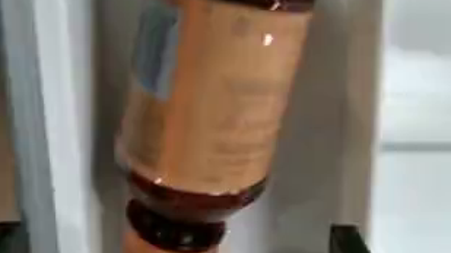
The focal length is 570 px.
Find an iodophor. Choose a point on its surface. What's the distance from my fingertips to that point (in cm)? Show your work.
Where the fingertips would meet: pixel (179, 237), depth ≈ 15.6 cm
Iodophor: pixel (216, 89), depth ≈ 13.5 cm
Forward = object depth - fingertip depth = 13.5 - 15.6 = -2.1 cm
Right of the fingertips ≈ 1.0 cm
Down from the fingertips ≈ -4.2 cm
Straight-line distance = sqrt(forward^2 + right^2 + down^2) = sqrt((-2.1)^2 + 1.0^2 + (-4.2)^2) = 4.8 cm
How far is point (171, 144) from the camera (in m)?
0.14
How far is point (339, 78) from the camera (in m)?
0.17
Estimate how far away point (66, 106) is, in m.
0.14
